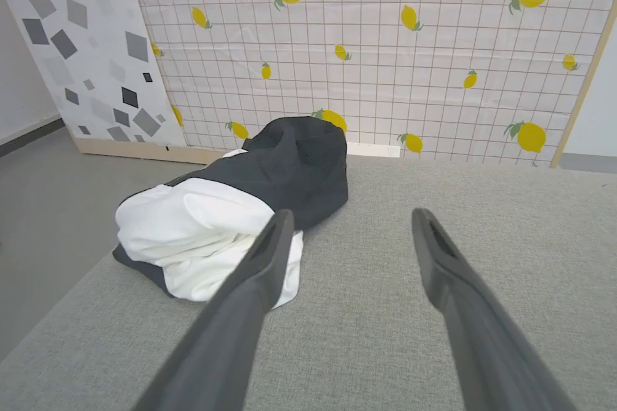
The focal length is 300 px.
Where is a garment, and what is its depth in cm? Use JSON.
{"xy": [178, 223], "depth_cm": 23.4}
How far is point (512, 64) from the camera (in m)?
0.747
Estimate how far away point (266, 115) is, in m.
0.961
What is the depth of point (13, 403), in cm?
19.5
